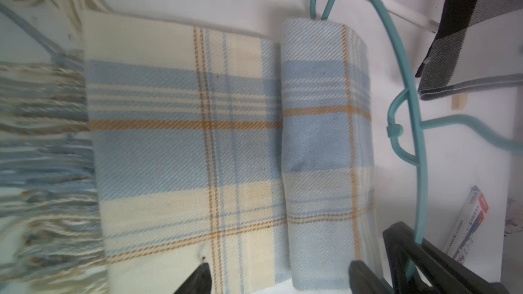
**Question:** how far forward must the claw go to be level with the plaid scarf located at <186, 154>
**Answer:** about 10.5 centimeters

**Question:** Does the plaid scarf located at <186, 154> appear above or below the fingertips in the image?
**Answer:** above

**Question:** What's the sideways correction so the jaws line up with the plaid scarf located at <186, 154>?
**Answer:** left 8.9 centimeters

